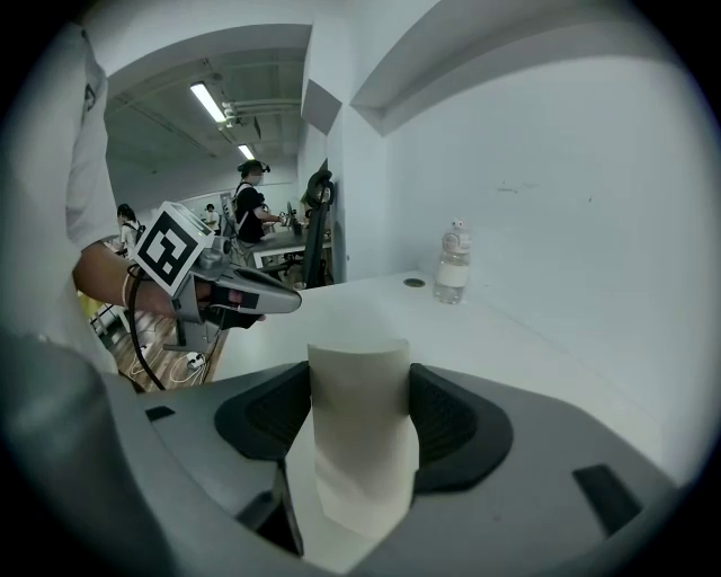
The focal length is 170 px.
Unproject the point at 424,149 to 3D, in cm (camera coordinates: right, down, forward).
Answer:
(18.9, -41.9, 42.1)

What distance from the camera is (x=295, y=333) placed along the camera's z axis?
32.5 cm

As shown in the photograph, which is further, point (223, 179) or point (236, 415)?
point (223, 179)

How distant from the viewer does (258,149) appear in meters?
3.605

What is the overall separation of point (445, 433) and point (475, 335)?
1.005 feet

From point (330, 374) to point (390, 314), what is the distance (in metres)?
0.302

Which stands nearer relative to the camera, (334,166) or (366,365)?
(366,365)

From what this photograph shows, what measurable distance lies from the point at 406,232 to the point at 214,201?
19.010 ft

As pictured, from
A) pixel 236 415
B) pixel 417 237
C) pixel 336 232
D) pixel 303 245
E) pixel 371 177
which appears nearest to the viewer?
pixel 236 415

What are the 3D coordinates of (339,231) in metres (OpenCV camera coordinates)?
(-0.111, -0.272, 0.817)

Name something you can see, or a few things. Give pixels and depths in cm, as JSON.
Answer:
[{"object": "white paper cup", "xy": [359, 434], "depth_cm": 7.5}]

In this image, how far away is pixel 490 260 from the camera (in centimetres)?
34.2

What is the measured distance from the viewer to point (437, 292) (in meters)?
0.413

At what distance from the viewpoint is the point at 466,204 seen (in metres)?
0.361

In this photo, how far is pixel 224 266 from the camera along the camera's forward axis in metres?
0.162

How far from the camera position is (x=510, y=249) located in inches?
11.36

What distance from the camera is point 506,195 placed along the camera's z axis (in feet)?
0.863

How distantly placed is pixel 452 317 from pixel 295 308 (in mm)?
319
